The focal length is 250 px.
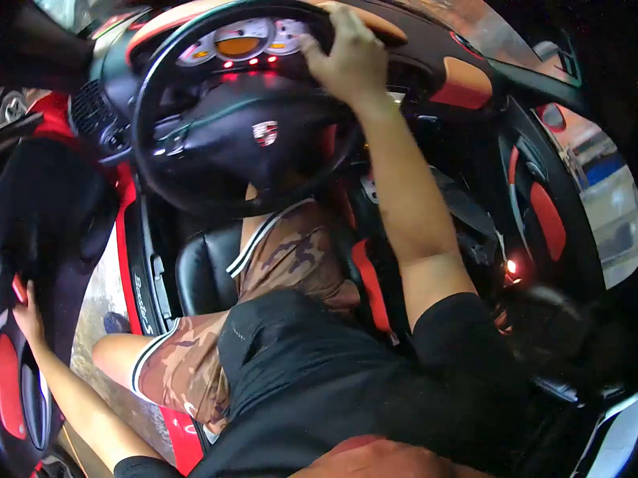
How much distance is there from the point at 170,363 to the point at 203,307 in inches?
7.06

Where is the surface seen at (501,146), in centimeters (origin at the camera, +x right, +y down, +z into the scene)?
(79.3, -40.8, 79.3)

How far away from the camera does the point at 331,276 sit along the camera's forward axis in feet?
1.798

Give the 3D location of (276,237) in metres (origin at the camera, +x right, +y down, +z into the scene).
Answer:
(-0.086, -0.003, 0.489)

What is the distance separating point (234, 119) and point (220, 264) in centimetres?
38.2

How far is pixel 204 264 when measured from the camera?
0.560m

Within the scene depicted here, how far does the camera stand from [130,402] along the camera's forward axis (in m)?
0.661

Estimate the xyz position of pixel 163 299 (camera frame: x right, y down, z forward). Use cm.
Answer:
(-44.1, 17.1, 58.0)

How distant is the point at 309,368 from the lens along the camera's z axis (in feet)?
0.984

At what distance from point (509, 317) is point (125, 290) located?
1.255 metres

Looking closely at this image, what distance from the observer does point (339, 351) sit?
32.0 centimetres

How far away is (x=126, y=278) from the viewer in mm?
616

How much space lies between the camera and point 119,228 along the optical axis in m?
0.669

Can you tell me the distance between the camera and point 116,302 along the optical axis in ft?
3.793

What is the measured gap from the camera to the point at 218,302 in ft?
1.840

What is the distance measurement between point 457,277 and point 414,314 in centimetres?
7.5
